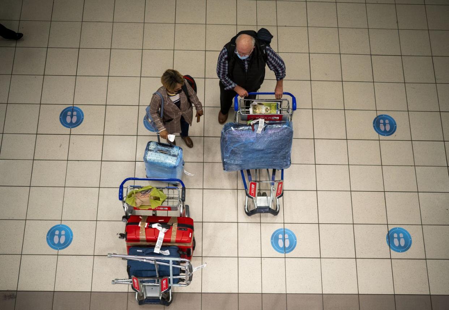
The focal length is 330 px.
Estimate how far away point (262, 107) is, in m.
3.61
